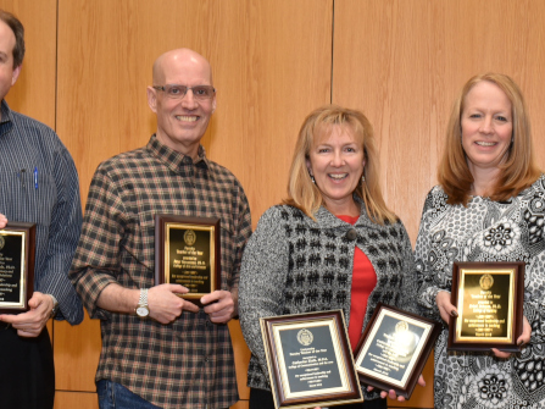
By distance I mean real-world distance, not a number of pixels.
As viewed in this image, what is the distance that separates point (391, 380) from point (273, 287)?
19.3 inches

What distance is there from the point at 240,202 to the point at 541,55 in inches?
96.2

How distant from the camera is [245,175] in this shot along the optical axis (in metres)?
4.40

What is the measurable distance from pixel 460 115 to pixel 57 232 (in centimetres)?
158

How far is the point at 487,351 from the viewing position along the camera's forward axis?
2205mm

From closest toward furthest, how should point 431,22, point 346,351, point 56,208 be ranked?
point 346,351, point 56,208, point 431,22

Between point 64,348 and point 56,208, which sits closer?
point 56,208

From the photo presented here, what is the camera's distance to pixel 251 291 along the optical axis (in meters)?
2.23

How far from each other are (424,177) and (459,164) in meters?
1.84

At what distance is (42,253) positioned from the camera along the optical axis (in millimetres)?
2485

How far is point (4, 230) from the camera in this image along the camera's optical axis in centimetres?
219

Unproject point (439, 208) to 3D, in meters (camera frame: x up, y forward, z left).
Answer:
(-0.01, 2.44, -0.62)

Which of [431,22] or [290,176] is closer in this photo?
[290,176]

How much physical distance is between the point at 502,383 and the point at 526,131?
88cm

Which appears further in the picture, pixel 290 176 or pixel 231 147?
pixel 231 147

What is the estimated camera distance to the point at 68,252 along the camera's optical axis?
258cm

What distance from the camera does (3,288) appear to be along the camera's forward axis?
2.19 meters

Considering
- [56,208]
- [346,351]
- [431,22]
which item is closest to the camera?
[346,351]

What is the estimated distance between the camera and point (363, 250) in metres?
2.30

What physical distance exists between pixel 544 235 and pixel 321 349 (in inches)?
33.1

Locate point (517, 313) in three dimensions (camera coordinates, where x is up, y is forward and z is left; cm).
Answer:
(-35, 208, -78)

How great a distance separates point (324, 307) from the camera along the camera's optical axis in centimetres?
227

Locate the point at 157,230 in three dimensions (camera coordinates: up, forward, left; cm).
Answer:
(-9, 227, 38)
